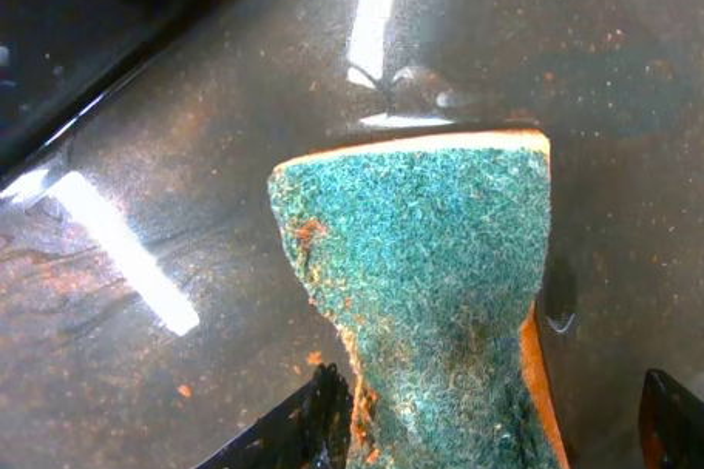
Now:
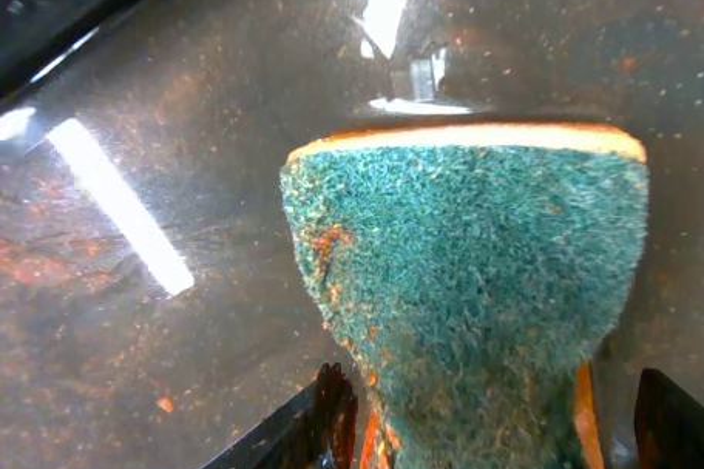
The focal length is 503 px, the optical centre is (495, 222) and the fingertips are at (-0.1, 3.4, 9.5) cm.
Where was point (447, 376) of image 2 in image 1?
[405, 331]
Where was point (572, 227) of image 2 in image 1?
[494, 207]
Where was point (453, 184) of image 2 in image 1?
[398, 180]
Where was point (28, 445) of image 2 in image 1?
[70, 434]
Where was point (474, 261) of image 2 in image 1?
[420, 238]
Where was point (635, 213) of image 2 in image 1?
[539, 192]
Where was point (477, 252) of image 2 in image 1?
[422, 230]
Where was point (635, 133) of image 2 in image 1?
[551, 133]
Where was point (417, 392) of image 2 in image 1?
[384, 347]
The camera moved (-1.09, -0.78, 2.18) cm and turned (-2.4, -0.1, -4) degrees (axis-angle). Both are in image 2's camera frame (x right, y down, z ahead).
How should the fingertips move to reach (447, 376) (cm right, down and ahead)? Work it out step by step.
Match in image 1: (405, 331)
Lens distortion: small
Without the rotation = (405, 331) rotated by (2.4, 0.1, 4) degrees = (400, 303)
Parallax in y = 303 − 376 = -73 px
Pixels from centre = 303 − 222 = 81 px
Depth = (focal length × move down − pixels from centre × move ahead) / parallax = (503 × (-0.78) − 81 × 2.18) / (-73) = (-392.34 − 176.58) / (-73) = -568.92 / (-73) = 7.8 cm
Right of the camera = (x − centre x) × depth / focal length = (447 − 495) × 7.8 / 503 = -0.7 cm
Down from the camera = (y − centre y) × depth / focal length = (376 − 222) × 7.8 / 503 = 2.4 cm
From the fingertips = (right, down, depth) − fingertips = (-0.7, 2.4, 7.8) − (-0.1, 3.4, 9.5) = (-0.6, -1.0, -1.7) cm
Between the fingers? maybe
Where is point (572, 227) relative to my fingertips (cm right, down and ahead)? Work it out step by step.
Match in image 1: (494, 207)
Lens distortion: small
Without the rotation = (494, 207) rotated by (2.4, 0.1, 4) degrees = (497, 186)
Parallax in x = 497 − 572 = -75 px
Pixels from centre = 497 − 495 = 2 px
Depth = (focal length × move right − pixels from centre × move ahead) / parallax = (503 × (-1.09) − 2 × 2.18) / (-75) = (-548.27 − 4.36) / (-75) = -552.63 / (-75) = 7.4 cm
Right of the camera = (x − centre x) × depth / focal length = (572 − 495) × 7.4 / 503 = 1.1 cm
Down from the camera = (y − centre y) × depth / focal length = (227 − 222) × 7.4 / 503 = 0.1 cm
From the fingertips = (right, down, depth) − fingertips = (1.1, 0.1, 7.4) − (-0.1, 3.4, 9.5) = (1.2, -3.3, -2.1) cm
Between the fingers? no
